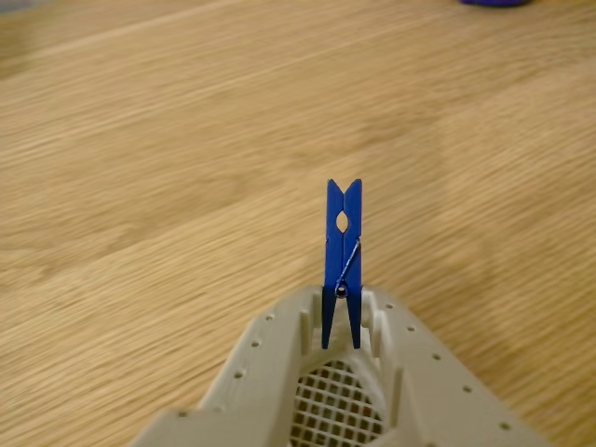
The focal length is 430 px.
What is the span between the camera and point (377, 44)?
25.8 centimetres

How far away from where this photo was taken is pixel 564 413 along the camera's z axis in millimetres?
121

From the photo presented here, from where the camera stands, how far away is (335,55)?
0.25m

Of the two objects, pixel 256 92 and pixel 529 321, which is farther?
pixel 256 92

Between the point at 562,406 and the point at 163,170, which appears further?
the point at 163,170

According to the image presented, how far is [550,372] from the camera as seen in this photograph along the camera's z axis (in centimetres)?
13.4

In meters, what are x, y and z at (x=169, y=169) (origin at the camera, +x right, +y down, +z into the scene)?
(-0.058, -0.021, 0.201)

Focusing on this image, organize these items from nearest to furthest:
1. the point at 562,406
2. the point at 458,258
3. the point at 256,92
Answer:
the point at 562,406 → the point at 458,258 → the point at 256,92

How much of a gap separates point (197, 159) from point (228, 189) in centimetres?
2.5

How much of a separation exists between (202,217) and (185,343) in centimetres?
5.8

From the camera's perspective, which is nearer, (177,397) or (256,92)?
(177,397)

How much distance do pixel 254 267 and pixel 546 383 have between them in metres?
0.13

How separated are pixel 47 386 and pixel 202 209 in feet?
0.34

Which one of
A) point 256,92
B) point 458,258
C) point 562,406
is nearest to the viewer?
point 562,406

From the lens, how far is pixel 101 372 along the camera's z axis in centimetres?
14.0

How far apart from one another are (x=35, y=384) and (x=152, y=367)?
0.05 m

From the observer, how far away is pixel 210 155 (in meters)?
0.21

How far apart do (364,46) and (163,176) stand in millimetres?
155

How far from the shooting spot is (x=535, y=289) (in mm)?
156

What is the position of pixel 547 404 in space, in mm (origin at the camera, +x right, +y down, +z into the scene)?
(101, 76, 125)

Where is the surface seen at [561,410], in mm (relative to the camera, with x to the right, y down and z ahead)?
(108, 79, 123)

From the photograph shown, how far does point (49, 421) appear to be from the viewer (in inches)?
4.95

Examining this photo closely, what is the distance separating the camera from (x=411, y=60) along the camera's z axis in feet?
0.81
